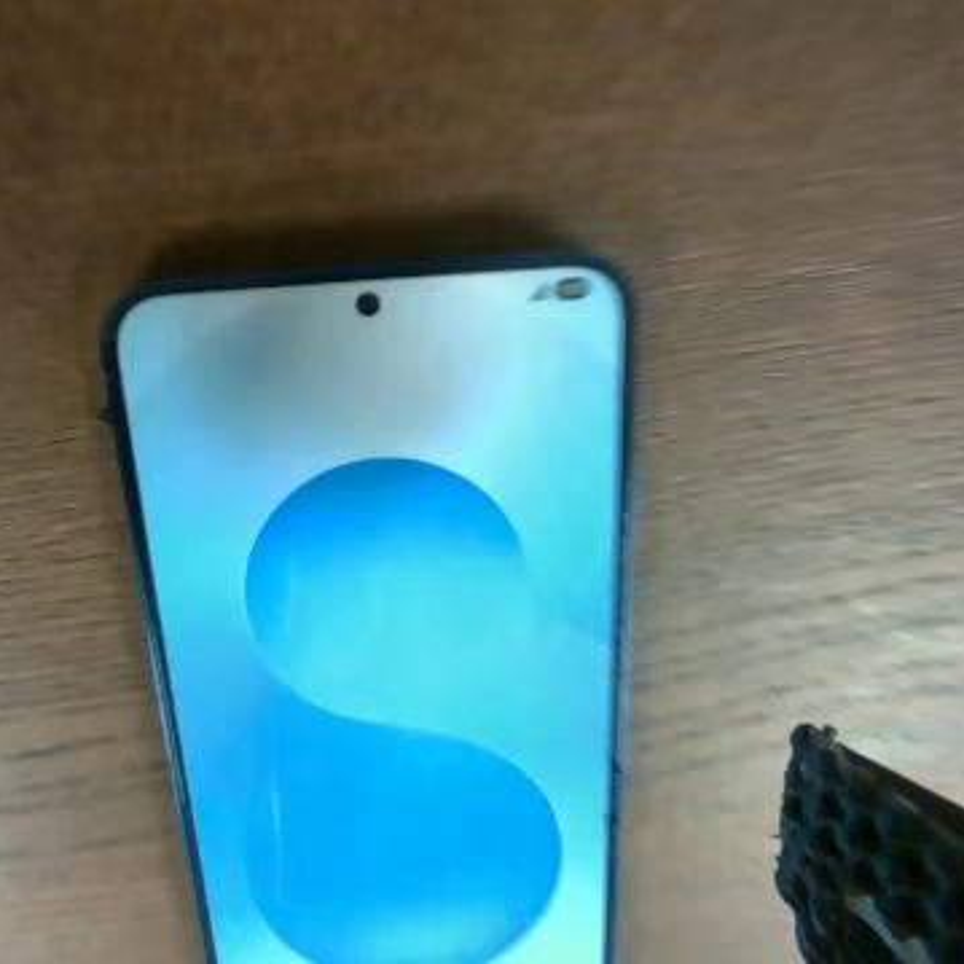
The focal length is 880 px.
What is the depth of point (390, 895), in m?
0.154
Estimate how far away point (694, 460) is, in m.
0.140
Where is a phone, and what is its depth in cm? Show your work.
Location: (366, 414)
Edge pixels: (146, 610), (624, 610)
Size in the image = 624 - 146 = 478 px
Real size ≈ 7.4 cm
Depth = focal length × real size / size in the image = 880 × 7.4 / 478 = 13.6 cm
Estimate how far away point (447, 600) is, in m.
0.134
